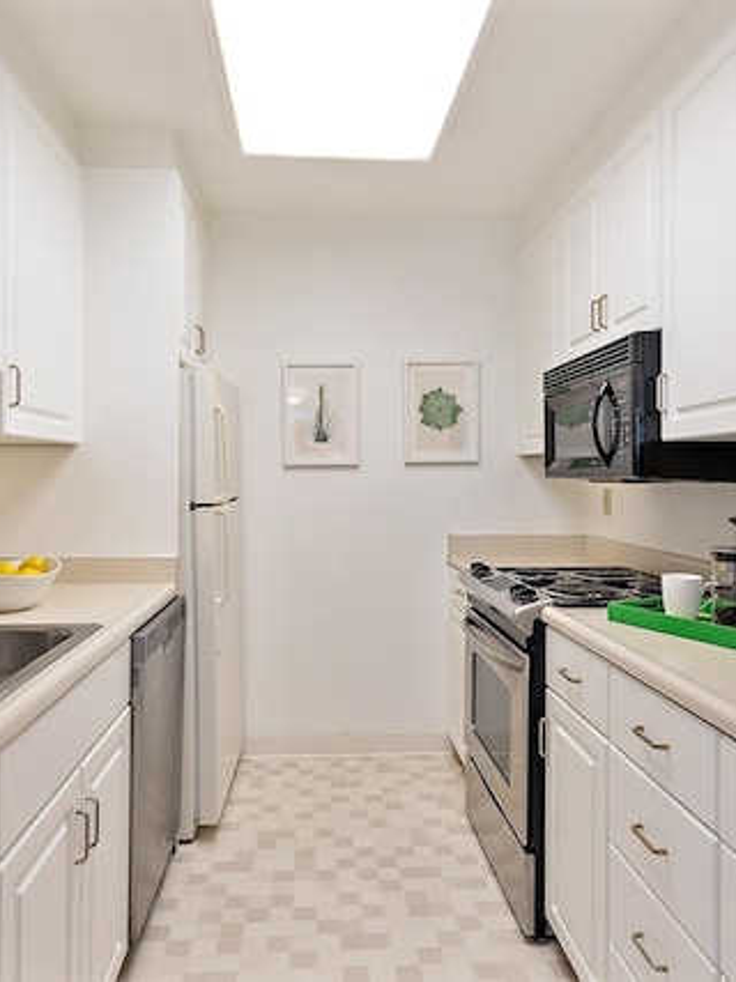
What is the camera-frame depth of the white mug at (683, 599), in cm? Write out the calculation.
Opposite edges: (684, 572), (684, 619)
Physical span across the view ≈ 10.8 cm
Span in pixels = 619 − 572 = 47 px
Focal length ≈ 720 px
Distance from the camera = focal length × physical span / span in pixels = 720 × 10.8 / 47 = 165.4 cm
